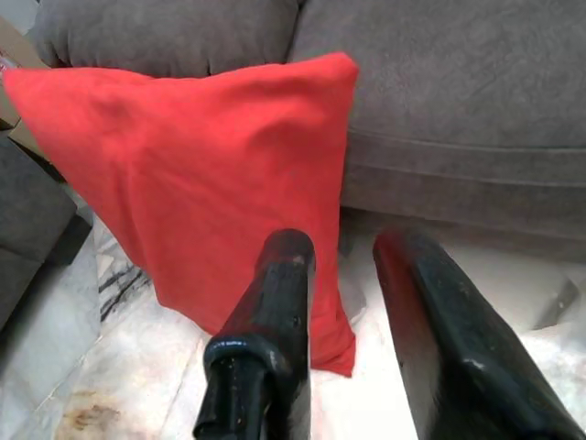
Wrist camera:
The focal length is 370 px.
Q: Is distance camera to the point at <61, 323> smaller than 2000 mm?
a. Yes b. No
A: a
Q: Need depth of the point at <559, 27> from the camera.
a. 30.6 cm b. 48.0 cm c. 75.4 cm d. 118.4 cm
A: a
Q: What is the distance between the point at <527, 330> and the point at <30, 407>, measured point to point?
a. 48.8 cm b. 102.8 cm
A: b
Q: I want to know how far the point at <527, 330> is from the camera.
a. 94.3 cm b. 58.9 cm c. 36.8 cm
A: b
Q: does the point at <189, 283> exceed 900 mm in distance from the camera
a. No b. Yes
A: a
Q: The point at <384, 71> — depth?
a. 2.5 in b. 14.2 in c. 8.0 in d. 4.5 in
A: b
